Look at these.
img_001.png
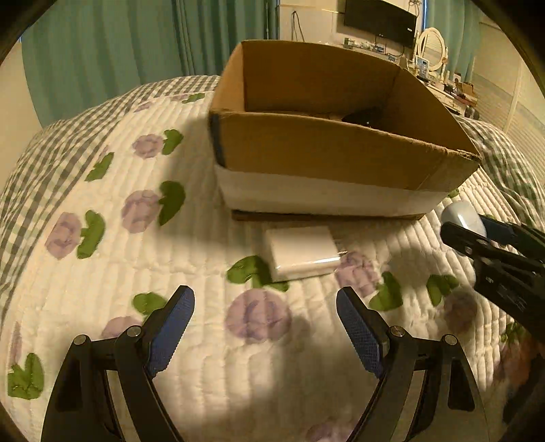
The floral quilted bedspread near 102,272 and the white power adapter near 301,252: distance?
16.0 centimetres.
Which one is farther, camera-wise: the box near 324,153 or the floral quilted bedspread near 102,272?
The floral quilted bedspread.
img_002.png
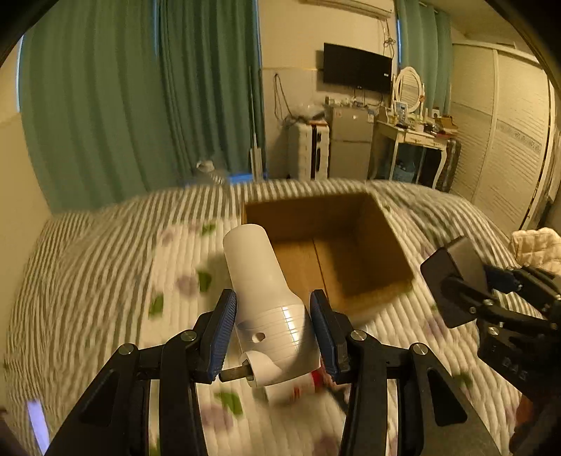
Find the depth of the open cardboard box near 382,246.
31.7 centimetres.
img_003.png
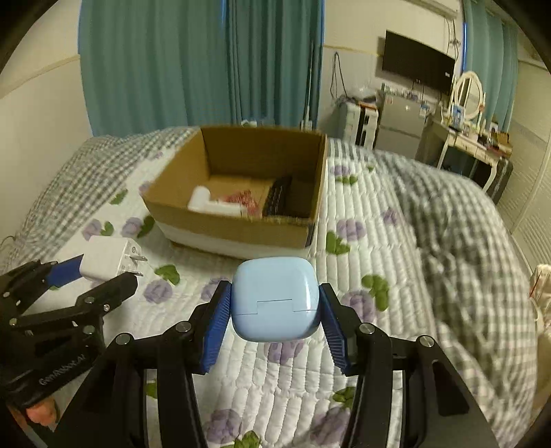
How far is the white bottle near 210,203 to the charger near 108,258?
17.4 centimetres.
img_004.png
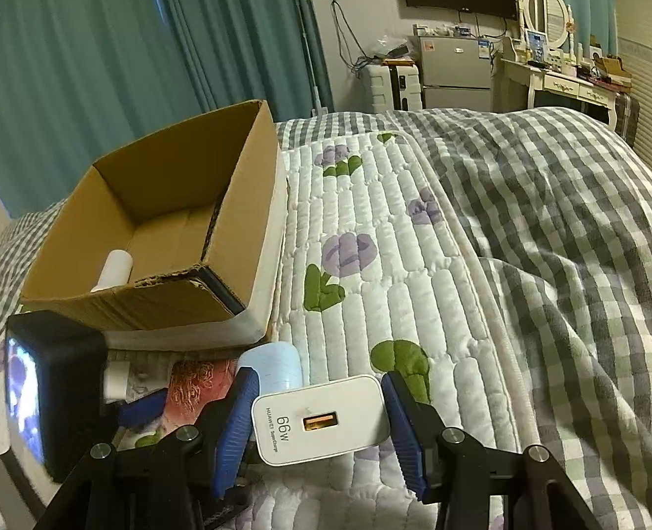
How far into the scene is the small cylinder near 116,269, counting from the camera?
26.7 centimetres.
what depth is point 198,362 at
21.2 centimetres.
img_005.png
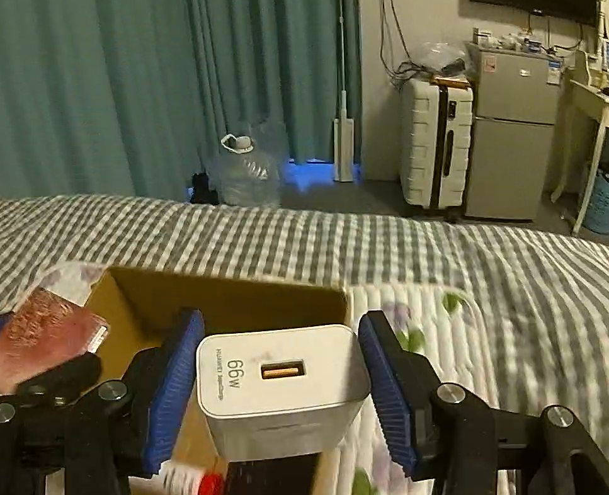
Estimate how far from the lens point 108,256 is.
48.8 centimetres.
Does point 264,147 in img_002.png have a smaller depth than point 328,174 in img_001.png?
Nope.
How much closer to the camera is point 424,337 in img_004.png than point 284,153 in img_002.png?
189.5 centimetres.
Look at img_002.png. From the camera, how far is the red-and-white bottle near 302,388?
22.9 centimetres.
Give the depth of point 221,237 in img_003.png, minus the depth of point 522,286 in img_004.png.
10.6 centimetres.
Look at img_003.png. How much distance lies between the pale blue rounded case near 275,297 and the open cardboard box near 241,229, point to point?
13.5 centimetres.
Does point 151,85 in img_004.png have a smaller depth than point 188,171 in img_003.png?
Nope.
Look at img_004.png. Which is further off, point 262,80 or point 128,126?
Point 262,80.
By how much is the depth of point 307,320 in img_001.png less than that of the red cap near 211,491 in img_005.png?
12.0 centimetres.
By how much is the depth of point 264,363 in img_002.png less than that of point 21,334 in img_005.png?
7.9 centimetres.
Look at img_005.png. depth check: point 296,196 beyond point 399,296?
Yep.
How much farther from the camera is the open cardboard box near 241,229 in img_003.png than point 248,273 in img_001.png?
6.9 centimetres.
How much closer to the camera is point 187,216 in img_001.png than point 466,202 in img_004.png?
4.1 centimetres.
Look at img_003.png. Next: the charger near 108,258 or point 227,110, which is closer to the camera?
The charger near 108,258.
